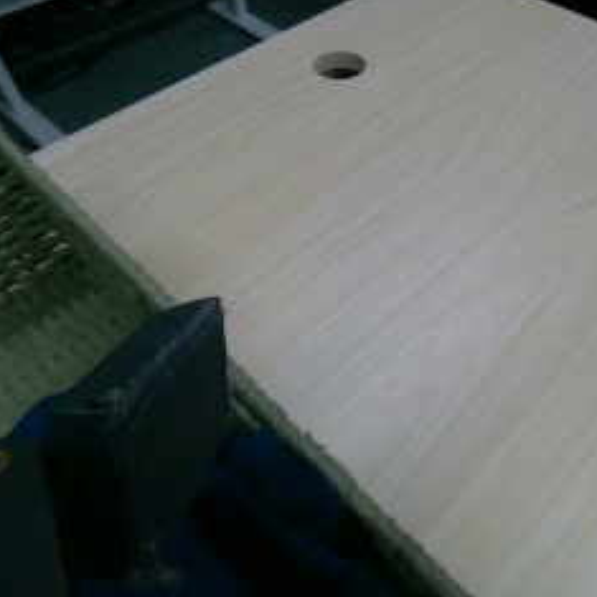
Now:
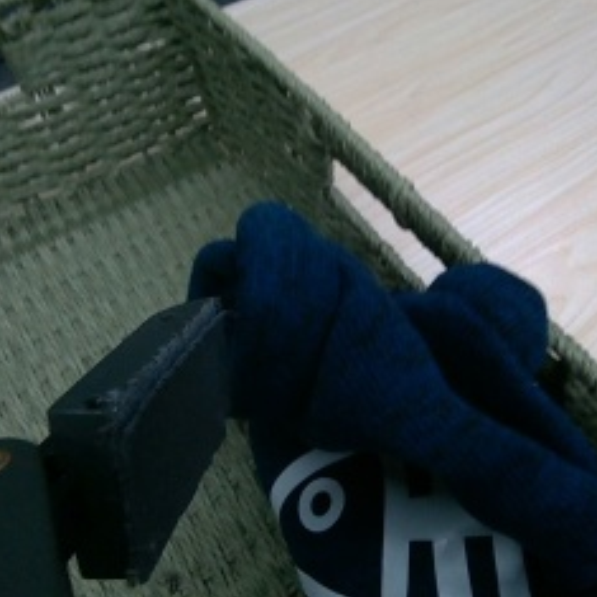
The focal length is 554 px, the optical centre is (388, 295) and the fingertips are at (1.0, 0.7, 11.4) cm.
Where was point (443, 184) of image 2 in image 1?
[311, 286]
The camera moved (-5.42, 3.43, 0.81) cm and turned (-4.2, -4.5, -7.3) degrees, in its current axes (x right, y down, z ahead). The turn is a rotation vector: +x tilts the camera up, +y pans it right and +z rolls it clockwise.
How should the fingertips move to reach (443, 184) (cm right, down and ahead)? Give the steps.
Same point in image 1: (311, 286)
Lens distortion: small
Without the rotation = (311, 286) rotated by (4.2, 4.5, 7.3) degrees = (359, 239)
Parallax in x = 359 - 443 = -84 px
Pixels from centre = 359 - 388 = -29 px
Depth = (focal length * move right - pixels from centre * move ahead) / parallax = (554 * (-5.42) - (-29) * 0.81) / (-84) = (-3002.68 - (-23.49)) / (-84) = -2979.19 / (-84) = 35.5 cm
Right of the camera = (x - centre x) * depth / focal length = (443 - 388) * 35.5 / 554 = 3.5 cm
Down from the camera = (y - centre y) * depth / focal length = (184 - 295) * 35.5 / 554 = -7.1 cm
Offset = (right, down, depth) - fingertips = (3.5, -7.1, 35.5) - (1.0, 0.7, 11.4) = (2.5, -7.8, 24.1) cm
Between the fingers? no
